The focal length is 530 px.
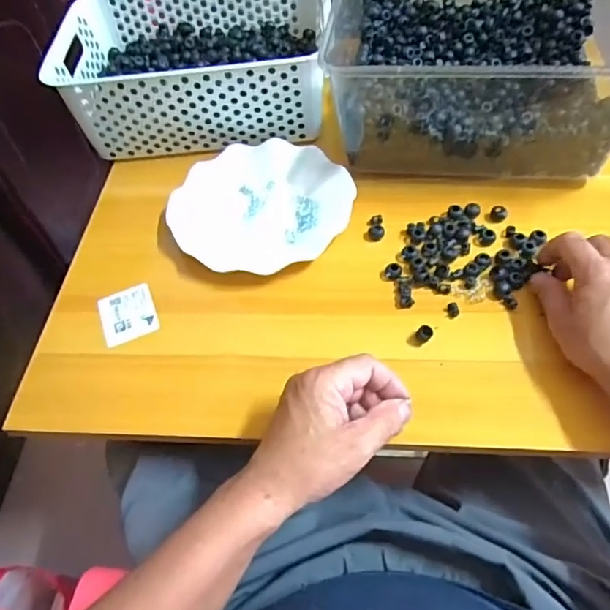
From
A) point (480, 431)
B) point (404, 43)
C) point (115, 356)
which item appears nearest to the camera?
point (480, 431)

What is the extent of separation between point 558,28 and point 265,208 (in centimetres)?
40.6

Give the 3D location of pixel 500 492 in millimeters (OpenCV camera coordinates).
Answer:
(170, 163, 463)

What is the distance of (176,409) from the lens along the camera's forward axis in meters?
0.45

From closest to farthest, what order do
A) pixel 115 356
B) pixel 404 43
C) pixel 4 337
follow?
pixel 115 356 → pixel 404 43 → pixel 4 337

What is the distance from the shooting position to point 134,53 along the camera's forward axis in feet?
2.22

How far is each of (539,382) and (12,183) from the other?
0.83 m

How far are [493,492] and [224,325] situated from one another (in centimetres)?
28.0

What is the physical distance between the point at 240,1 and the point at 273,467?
593 mm

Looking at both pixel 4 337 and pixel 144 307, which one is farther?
pixel 4 337

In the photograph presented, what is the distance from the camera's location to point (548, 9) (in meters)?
0.63

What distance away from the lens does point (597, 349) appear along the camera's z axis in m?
0.39

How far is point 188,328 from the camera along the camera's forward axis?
50.0cm

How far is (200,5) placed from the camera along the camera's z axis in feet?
2.22

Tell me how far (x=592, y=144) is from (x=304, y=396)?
14.56 inches

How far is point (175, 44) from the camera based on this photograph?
2.227ft

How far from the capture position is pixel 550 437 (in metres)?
0.40

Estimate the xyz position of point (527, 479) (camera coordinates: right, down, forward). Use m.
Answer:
(0.195, 0.153, 0.469)

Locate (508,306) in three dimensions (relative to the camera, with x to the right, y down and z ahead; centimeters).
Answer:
(18.0, 0.2, 47.1)

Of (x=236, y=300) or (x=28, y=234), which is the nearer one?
(x=236, y=300)

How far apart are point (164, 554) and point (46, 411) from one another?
0.17 metres

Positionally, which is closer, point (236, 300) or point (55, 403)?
point (55, 403)

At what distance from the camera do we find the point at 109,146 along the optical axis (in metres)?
0.61
